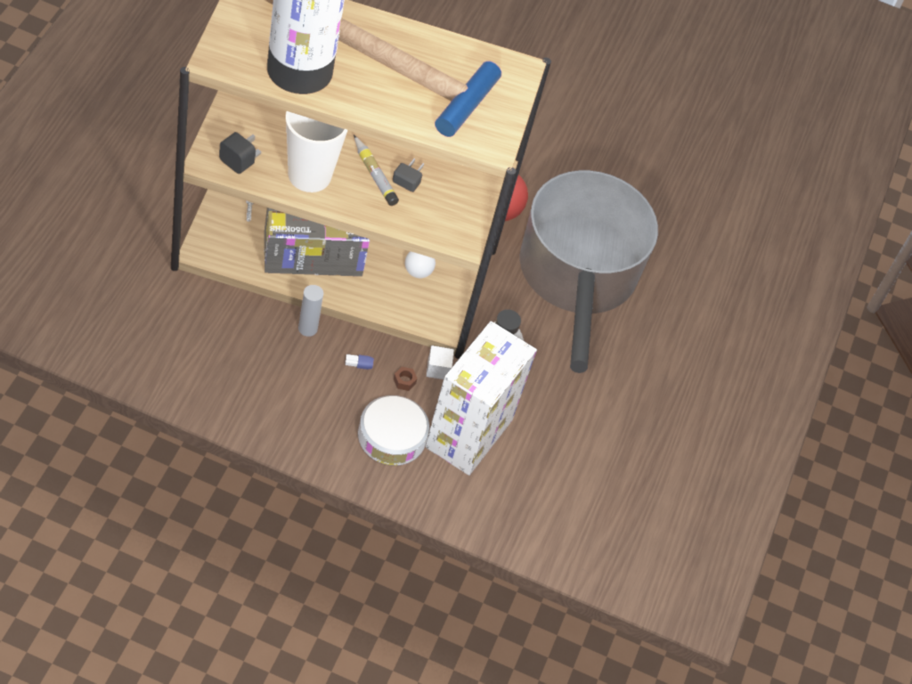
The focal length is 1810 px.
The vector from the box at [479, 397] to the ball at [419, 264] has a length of 0.3 m.
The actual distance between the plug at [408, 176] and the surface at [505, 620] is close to 1.0 m.
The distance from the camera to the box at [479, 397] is 2.1 m.
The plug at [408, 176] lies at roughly 2.2 m from the camera.
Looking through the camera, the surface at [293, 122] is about 2.2 m away.
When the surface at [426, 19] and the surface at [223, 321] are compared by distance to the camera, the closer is the surface at [223, 321].
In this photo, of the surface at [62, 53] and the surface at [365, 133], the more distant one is the surface at [62, 53].
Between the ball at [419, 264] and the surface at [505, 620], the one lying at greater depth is the surface at [505, 620].
